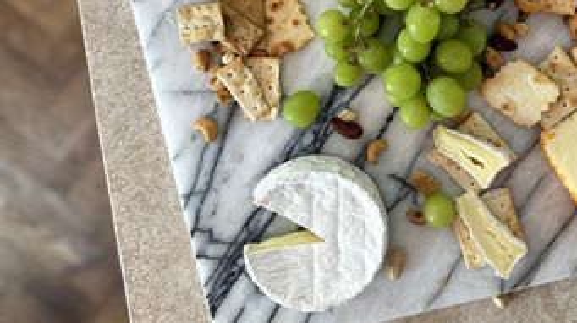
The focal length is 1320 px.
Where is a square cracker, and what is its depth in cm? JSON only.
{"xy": [567, 87], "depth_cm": 94.1}
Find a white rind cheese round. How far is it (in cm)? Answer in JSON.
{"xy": [330, 222], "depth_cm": 93.0}
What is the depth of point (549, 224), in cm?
96.0
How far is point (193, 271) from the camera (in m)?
0.975
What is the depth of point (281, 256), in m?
0.931
